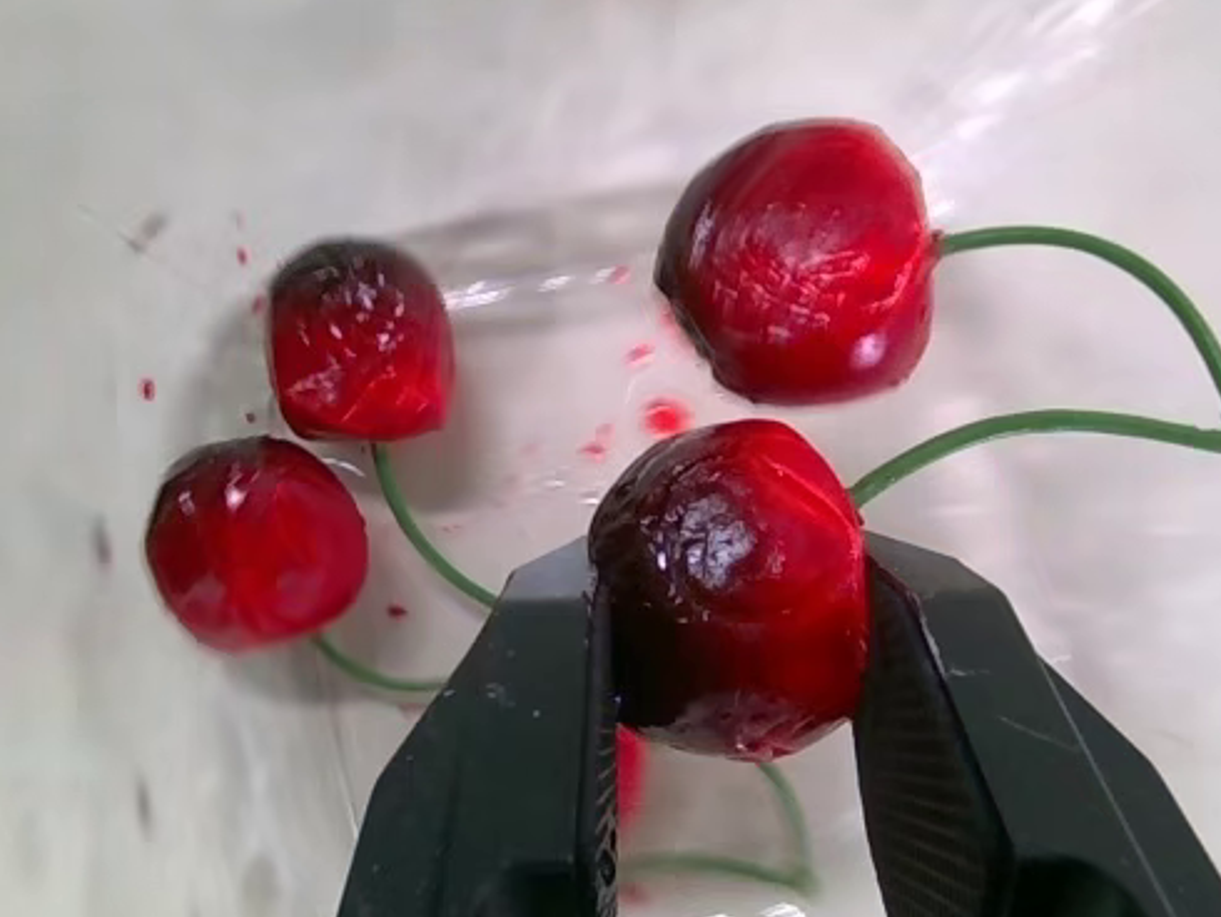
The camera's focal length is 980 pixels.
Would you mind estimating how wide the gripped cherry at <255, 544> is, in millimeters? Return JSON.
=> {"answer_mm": 29}
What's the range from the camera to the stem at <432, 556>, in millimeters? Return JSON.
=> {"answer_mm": 159}
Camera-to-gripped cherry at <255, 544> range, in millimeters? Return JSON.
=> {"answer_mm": 133}
